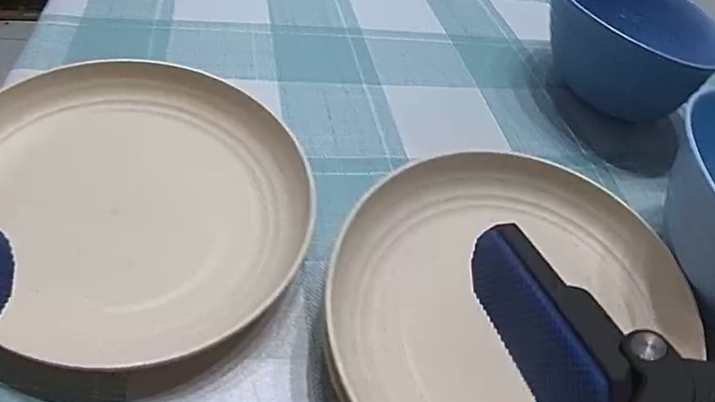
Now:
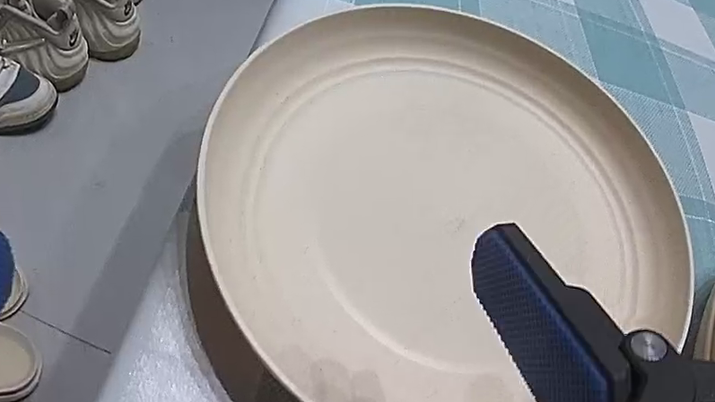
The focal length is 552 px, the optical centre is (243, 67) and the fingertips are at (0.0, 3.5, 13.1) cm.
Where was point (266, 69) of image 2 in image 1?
out of view
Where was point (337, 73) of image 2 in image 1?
[25, 126]
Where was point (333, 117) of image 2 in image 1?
[21, 156]
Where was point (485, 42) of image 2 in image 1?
[145, 77]
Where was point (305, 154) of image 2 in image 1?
out of view
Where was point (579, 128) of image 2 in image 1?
[229, 125]
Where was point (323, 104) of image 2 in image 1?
[10, 152]
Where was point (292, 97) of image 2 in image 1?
out of view
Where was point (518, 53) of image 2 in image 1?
[172, 79]
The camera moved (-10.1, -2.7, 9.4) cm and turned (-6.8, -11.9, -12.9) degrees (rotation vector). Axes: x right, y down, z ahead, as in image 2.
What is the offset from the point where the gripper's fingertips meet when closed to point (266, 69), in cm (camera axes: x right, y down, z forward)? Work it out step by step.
Same point in image 1: out of view, so can't triangulate
Estimated depth ≈ 21.0 cm
Right of the camera = (x - centre x) · depth / focal length = (266 - 243) · 21.0 / 552 = 0.9 cm
Down from the camera = (y - centre y) · depth / focal length = (69 - 67) · 21.0 / 552 = 0.1 cm
Offset = (right, down, depth) - fingertips = (0.9, 0.1, 21.0) - (0.0, 3.5, 13.1) = (0.9, -3.4, 7.9) cm
Between the fingers? no
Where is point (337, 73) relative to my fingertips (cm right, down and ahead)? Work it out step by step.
Same point in image 1: (25, 126)
Lens distortion: too large to triangulate
Estimated depth ≈ 22.8 cm
Right of the camera = (x - centre x) · depth / focal length = (337 - 243) · 22.8 / 552 = 3.9 cm
Down from the camera = (y - centre y) · depth / focal length = (73 - 67) · 22.8 / 552 = 0.2 cm
Offset = (right, down, depth) - fingertips = (3.9, 0.2, 22.8) - (0.0, 3.5, 13.1) = (3.9, -3.3, 9.7) cm
Between the fingers? no
